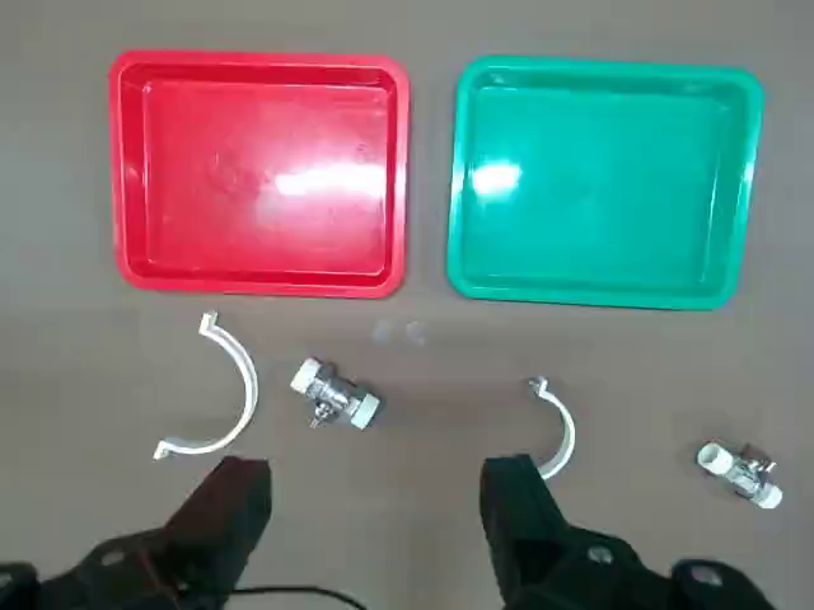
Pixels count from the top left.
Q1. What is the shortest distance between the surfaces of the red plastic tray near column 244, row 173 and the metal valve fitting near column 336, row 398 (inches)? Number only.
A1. 2.9

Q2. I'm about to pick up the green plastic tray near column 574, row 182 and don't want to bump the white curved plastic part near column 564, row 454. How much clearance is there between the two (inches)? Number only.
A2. 3.7

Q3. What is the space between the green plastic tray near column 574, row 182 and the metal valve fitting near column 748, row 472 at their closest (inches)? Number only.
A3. 6.7

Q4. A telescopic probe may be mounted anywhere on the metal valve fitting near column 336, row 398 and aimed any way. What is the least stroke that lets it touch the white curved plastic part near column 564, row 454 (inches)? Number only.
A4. 7.3

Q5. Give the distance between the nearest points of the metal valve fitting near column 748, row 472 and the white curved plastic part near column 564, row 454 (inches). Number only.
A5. 6.2

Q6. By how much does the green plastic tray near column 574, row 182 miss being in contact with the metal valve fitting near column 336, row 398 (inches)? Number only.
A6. 6.1

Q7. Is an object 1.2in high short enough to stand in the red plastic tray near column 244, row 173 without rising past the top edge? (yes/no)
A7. No.

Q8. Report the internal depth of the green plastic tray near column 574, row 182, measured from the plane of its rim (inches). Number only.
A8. 0.9

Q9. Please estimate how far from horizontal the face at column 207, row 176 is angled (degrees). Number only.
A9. 0

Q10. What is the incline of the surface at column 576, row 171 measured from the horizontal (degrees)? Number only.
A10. 0

